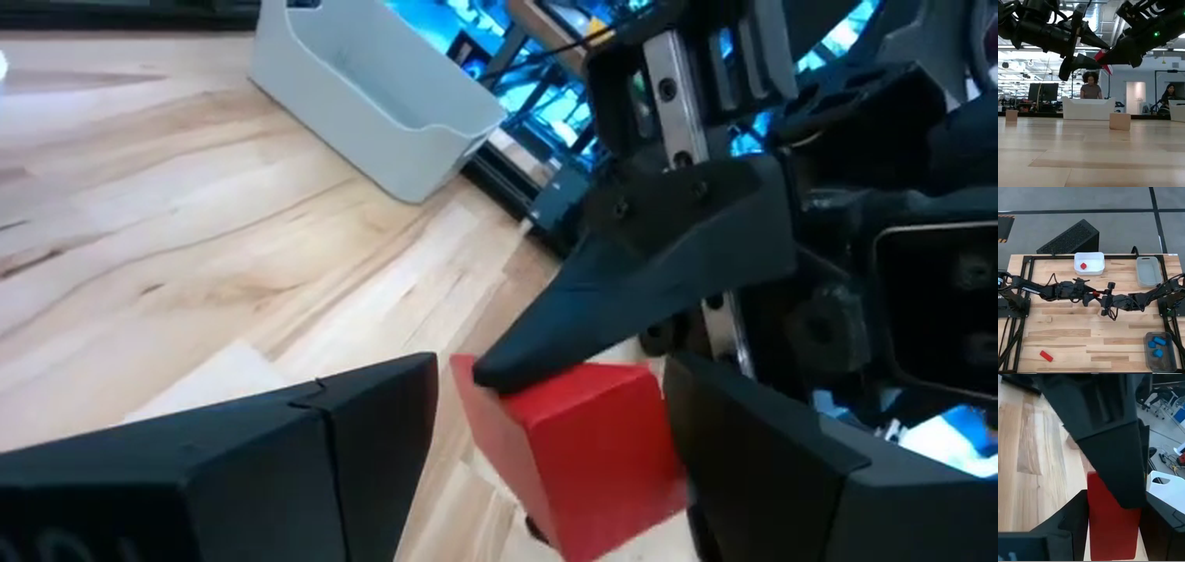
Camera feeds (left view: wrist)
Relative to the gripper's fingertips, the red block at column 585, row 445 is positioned zero inches to the right, zero inches down and one inch back.
